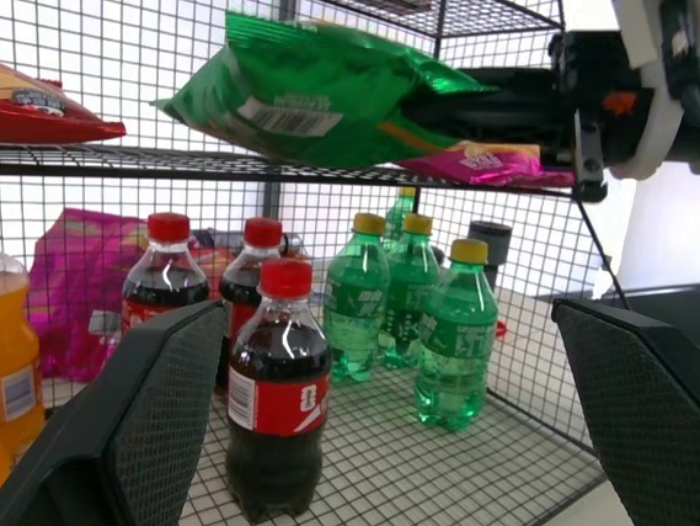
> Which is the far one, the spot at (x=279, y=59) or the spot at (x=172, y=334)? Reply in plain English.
The more distant is the spot at (x=279, y=59).
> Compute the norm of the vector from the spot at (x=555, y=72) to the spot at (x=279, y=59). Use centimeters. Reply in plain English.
Approximately 11.9cm.
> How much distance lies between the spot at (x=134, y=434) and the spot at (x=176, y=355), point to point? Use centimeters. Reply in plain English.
It's about 1.6cm.
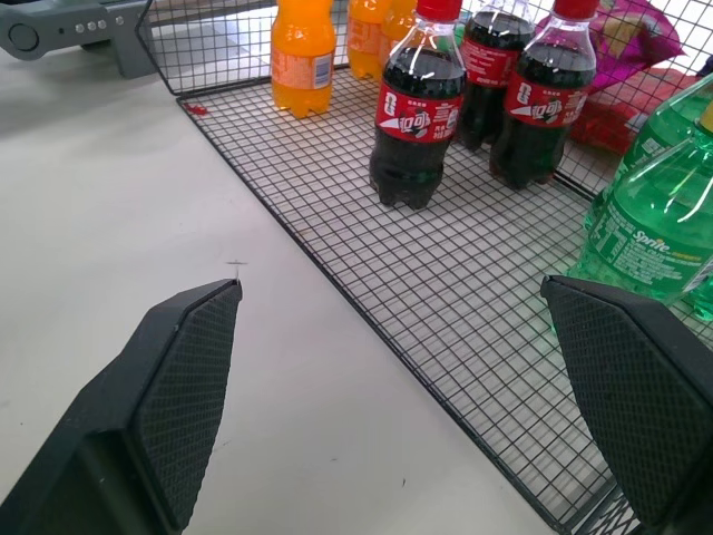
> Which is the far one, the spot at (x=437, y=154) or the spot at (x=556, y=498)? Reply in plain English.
The more distant is the spot at (x=437, y=154).
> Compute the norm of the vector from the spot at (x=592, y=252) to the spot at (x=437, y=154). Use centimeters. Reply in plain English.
Approximately 13.4cm.
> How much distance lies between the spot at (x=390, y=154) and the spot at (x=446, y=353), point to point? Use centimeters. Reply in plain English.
It's about 15.2cm.
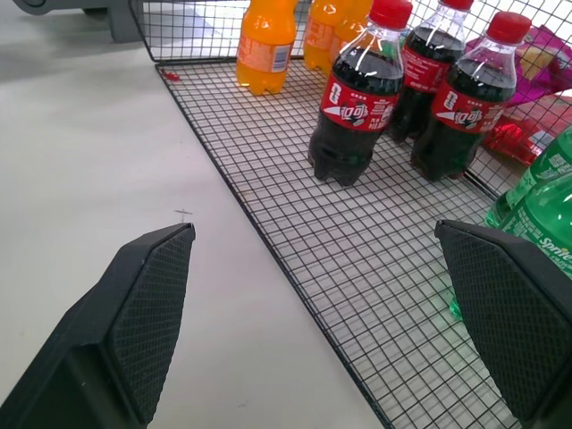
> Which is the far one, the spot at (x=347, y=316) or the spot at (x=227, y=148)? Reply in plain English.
The more distant is the spot at (x=227, y=148).
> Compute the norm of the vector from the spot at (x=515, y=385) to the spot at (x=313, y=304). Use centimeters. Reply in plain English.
Approximately 17.9cm.
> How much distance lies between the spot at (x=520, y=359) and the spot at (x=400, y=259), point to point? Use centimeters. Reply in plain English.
It's about 23.2cm.
